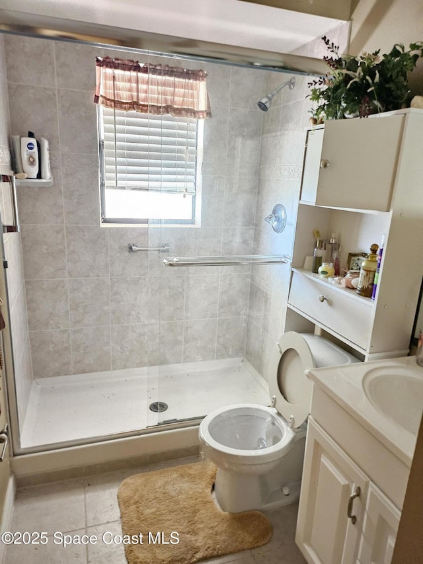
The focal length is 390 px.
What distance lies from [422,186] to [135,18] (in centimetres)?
162

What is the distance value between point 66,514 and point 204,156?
1968 millimetres

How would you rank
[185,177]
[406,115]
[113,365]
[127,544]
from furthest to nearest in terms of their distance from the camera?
[113,365] > [185,177] > [127,544] > [406,115]

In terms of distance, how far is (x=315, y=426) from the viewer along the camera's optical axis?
54.7 inches

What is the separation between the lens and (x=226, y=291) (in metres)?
2.57

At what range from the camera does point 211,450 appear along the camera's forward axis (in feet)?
5.69

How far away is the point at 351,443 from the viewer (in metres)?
1.20

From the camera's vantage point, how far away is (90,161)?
2.49 meters

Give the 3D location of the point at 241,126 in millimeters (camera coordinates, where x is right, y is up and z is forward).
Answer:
(177, 913, 2297)

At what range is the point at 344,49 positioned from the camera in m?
1.92

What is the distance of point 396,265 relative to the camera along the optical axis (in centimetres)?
148

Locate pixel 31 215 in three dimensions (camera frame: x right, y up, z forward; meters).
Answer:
(-1.13, 0.42, 2.46)

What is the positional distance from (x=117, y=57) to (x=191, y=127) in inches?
26.0

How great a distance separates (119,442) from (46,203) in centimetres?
151

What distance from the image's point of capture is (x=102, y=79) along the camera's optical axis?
2.36 metres

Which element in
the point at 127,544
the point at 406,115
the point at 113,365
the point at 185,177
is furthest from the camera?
the point at 113,365

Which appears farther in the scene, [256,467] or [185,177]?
[185,177]

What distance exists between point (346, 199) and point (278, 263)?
838 mm

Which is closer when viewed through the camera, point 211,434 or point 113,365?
point 211,434

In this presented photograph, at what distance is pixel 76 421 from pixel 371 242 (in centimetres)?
190

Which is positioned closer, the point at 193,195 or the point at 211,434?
the point at 211,434

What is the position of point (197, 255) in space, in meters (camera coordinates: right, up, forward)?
(-0.08, 0.16, 2.35)

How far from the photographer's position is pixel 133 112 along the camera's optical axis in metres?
2.41
